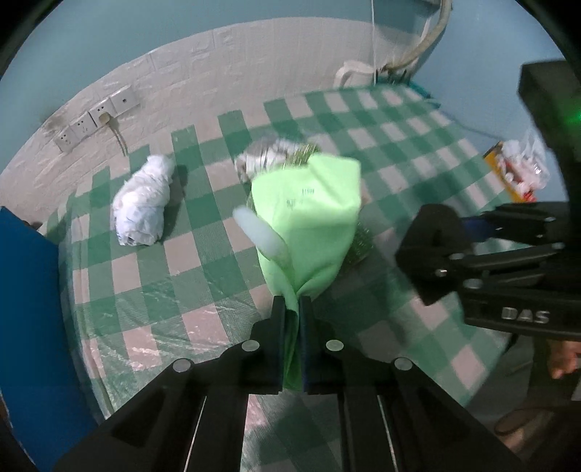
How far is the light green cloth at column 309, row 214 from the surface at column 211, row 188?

0.113 m

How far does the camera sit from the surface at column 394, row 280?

0.184 m

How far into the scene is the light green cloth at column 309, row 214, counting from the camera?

0.156 m

